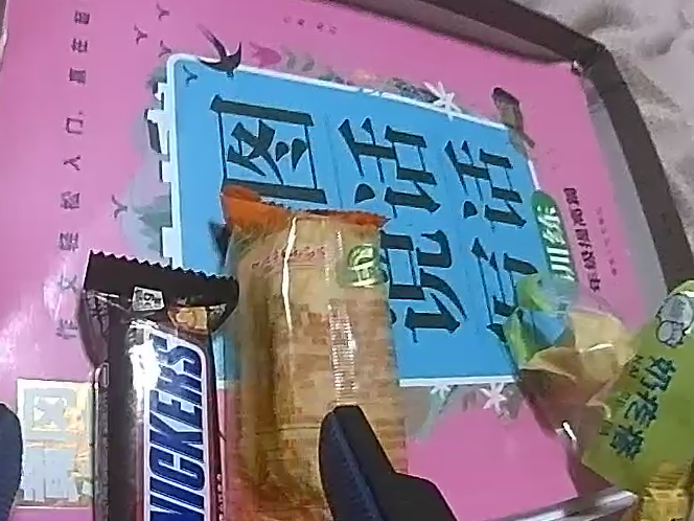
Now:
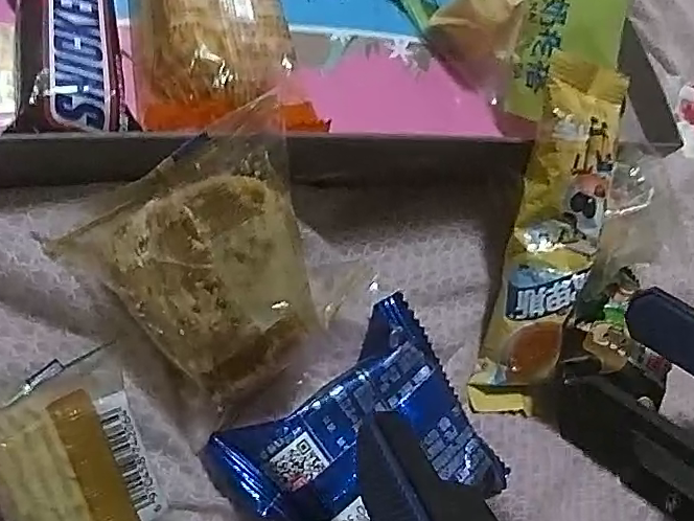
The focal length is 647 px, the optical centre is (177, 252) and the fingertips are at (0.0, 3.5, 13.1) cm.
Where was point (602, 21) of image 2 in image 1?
out of view
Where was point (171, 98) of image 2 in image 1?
out of view
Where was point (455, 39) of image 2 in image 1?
[550, 382]
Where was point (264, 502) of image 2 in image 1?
out of view
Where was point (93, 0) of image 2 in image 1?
[196, 395]
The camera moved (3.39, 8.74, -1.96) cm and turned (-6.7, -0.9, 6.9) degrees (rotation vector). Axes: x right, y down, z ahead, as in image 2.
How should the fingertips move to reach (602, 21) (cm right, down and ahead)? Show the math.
Same point in image 1: out of view, so can't triangulate
Depth by eye ≈ 18.2 cm
Right of the camera ≈ 15.1 cm
Down from the camera ≈ -8.2 cm
Offset = (right, down, depth) − fingertips = (15.1, -8.2, 18.2) − (0.0, 3.5, 13.1) = (15.1, -11.7, 5.1) cm
If I closed now, would that point be between the fingertips? no
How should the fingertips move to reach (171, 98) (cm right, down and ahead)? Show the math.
Same point in image 1: out of view, so can't triangulate
Depth by eye ≈ 17.4 cm
Right of the camera = (x − centre x) × depth / focal length = (171 − 177) × 17.4 / 647 = -0.2 cm
Down from the camera = (y − centre y) × depth / focal length = (98 − 252) × 17.4 / 647 = -4.1 cm
Offset = (right, down, depth) − fingertips = (-0.2, -4.1, 17.4) − (0.0, 3.5, 13.1) = (-0.2, -7.6, 4.3) cm
If I closed now, would that point be between the fingertips? no
